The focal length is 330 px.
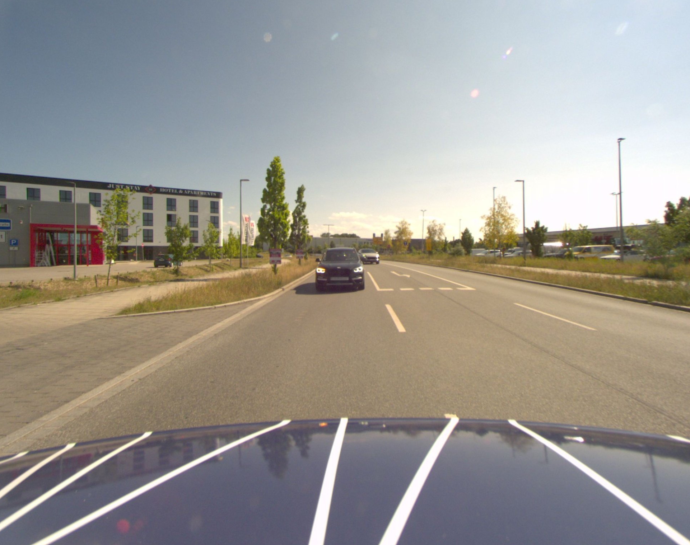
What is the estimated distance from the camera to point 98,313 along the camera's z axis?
8.63m

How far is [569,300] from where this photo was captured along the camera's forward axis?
10750 millimetres

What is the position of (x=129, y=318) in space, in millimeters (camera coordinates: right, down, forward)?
(-5288, 1111, 8109)

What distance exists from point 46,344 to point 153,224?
66.5 m

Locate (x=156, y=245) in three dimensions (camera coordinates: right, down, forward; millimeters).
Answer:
(-37125, -5495, 64210)

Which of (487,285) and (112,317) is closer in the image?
(112,317)

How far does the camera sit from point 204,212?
6791cm

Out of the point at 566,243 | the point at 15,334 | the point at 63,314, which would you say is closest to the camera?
the point at 15,334

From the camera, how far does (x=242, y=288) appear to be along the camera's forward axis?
11.8 meters

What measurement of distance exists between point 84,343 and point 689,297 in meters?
14.2

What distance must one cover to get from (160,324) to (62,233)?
4062 centimetres

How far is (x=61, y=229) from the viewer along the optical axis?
35689 millimetres

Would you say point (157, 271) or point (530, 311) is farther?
point (157, 271)

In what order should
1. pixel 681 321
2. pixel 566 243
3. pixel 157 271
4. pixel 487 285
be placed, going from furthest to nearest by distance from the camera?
1. pixel 566 243
2. pixel 157 271
3. pixel 487 285
4. pixel 681 321

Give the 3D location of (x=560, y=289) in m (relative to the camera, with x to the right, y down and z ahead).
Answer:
(8.62, 0.63, 13.08)

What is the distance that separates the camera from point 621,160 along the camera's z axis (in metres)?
26.3

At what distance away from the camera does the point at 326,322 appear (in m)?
7.74

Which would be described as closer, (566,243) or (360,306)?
(360,306)

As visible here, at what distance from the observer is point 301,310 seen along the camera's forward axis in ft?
30.3

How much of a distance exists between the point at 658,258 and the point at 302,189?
78.3 feet

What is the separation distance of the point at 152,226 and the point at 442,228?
54.7 metres

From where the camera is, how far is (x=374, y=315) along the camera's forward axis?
8.21 meters

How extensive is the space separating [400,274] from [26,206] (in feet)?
123
